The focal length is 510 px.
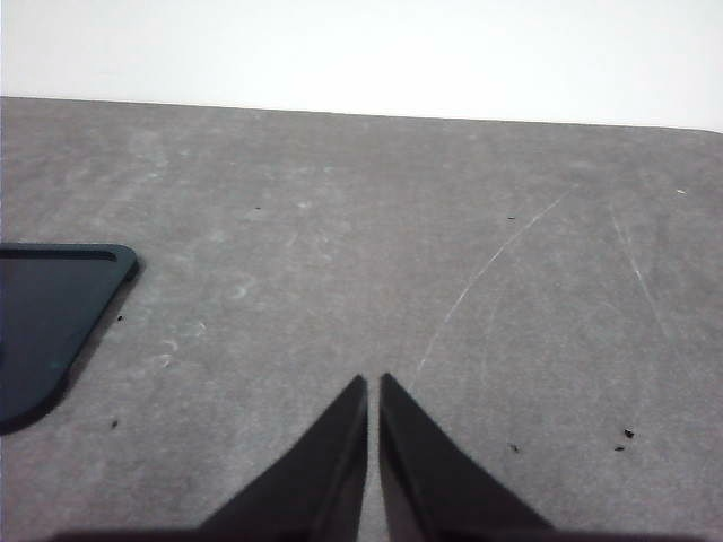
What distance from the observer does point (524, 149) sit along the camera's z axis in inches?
24.01

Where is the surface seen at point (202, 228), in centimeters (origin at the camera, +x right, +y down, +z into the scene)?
(-13.6, -3.3, 41.4)

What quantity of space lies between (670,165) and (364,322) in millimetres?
465

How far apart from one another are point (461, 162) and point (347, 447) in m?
0.514

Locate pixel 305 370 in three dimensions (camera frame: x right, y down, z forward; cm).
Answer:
(-3.7, 5.7, 28.7)

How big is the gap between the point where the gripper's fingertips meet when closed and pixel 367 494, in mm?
123

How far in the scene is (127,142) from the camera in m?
0.558

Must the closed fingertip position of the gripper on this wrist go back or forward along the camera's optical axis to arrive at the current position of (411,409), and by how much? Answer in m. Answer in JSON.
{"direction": "back", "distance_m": 0.022}

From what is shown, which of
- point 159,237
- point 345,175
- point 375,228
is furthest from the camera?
point 345,175

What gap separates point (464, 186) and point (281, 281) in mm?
237

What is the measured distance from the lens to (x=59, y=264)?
35.3 centimetres

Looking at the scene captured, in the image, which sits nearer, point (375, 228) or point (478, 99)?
point (375, 228)

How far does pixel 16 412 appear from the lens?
9.62 inches

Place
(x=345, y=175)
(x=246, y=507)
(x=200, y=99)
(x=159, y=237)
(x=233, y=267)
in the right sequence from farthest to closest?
1. (x=200, y=99)
2. (x=345, y=175)
3. (x=159, y=237)
4. (x=233, y=267)
5. (x=246, y=507)

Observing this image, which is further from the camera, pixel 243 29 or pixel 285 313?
pixel 243 29

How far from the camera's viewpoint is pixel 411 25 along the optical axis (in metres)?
0.619

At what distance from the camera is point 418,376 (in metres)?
0.289

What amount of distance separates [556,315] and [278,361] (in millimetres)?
186

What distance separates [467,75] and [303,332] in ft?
1.553

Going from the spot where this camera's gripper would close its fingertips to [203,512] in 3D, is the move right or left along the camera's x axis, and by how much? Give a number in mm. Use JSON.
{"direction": "left", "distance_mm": 71}

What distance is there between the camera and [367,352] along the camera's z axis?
11.92 inches

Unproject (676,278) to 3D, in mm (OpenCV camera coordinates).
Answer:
(233, 7, 390)

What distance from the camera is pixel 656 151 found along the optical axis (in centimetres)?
62.6

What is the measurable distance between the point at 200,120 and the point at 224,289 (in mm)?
367

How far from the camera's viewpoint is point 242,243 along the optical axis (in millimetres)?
399

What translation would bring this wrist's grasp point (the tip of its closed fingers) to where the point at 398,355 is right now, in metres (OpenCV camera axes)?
(0.016, 0.021, 0.179)
